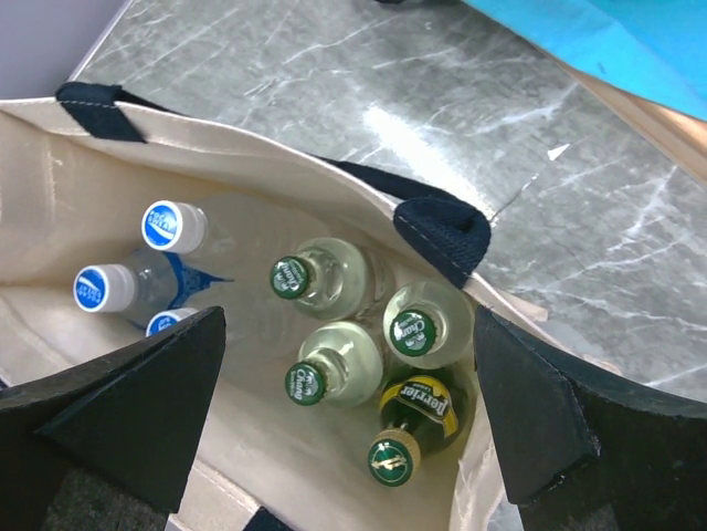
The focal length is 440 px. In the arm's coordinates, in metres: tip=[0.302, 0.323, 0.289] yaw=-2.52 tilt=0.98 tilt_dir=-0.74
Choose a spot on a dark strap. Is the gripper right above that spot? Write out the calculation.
Dark strap: at (440, 226)
Going straight down, the gripper lands at: (410, 307)
Gap right in the image ≈ 0.030 m
Gap up in the image ≈ 0.033 m
Image right, in the arm's axes = (cos(yaw), sin(yaw)) = (cos(-2.52), sin(-2.52)) = (-0.813, -0.582)
Image up, in the arm's axes = (-sin(yaw), cos(yaw)) = (0.582, -0.813)
Move = gap right * image right + gap up * image up = 0.030 * (-0.813, -0.582) + 0.033 * (0.582, -0.813) = (-0.005, -0.044) m
Target = tip + move = (0.302, 0.323) + (-0.005, -0.044) = (0.297, 0.279) m
Length of the move = sqrt((-0.005)^2 + (-0.044)^2) = 0.044 m
Lined up (within 0.02 m)? 0.044 >= 0.02, so no
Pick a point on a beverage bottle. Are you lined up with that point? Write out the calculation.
Beverage bottle: at (428, 318)
Going straight down, the gripper lands at: (410, 307)
Gap right in the image ≈ 0.010 m
Gap up in the image ≈ -0.006 m
Image right, in the arm's axes = (cos(yaw), sin(yaw)) = (cos(-2.52), sin(-2.52)) = (-0.813, -0.582)
Image up, in the arm's axes = (-sin(yaw), cos(yaw)) = (0.582, -0.813)
Move = gap right * image right + gap up * image up = 0.010 * (-0.813, -0.582) + (-0.006) * (0.582, -0.813) = (-0.012, -0.001) m
Target = tip + move = (0.302, 0.323) + (-0.012, -0.001) = (0.290, 0.322) m
Length of the move = sqrt((-0.012)^2 + (-0.001)^2) = 0.012 m
Lined up (within 0.02 m)? 0.012 < 0.02, so yes
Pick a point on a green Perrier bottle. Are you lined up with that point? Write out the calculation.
Green Perrier bottle: at (423, 408)
Going straight down, the gripper lands at: (410, 307)
Gap right in the image ≈ 0.002 m
Gap up in the image ≈ -0.066 m
Image right, in the arm's axes = (cos(yaw), sin(yaw)) = (cos(-2.52), sin(-2.52)) = (-0.813, -0.582)
Image up, in the arm's axes = (-sin(yaw), cos(yaw)) = (0.582, -0.813)
Move = gap right * image right + gap up * image up = 0.002 * (-0.813, -0.582) + (-0.066) * (0.582, -0.813) = (-0.040, 0.052) m
Target = tip + move = (0.302, 0.323) + (-0.040, 0.052) = (0.262, 0.375) m
Length of the move = sqrt((-0.040)^2 + 0.052^2) = 0.066 m
Lined up (within 0.02 m)? 0.066 >= 0.02, so no
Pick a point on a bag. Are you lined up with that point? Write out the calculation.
Bag: at (90, 155)
Going straight down, the gripper lands at: (410, 307)
Gap right in the image ≈ -0.189 m
Gap up in the image ≈ 0.092 m
Image right, in the arm's axes = (cos(yaw), sin(yaw)) = (cos(-2.52), sin(-2.52)) = (-0.813, -0.582)
Image up, in the arm's axes = (-sin(yaw), cos(yaw)) = (0.582, -0.813)
Move = gap right * image right + gap up * image up = -0.189 * (-0.813, -0.582) + 0.092 * (0.582, -0.813) = (0.207, 0.035) m
Target = tip + move = (0.302, 0.323) + (0.207, 0.035) = (0.509, 0.358) m
Length of the move = sqrt(0.207^2 + 0.035^2) = 0.210 m
Lined up (within 0.02 m)? 0.210 >= 0.02, so no
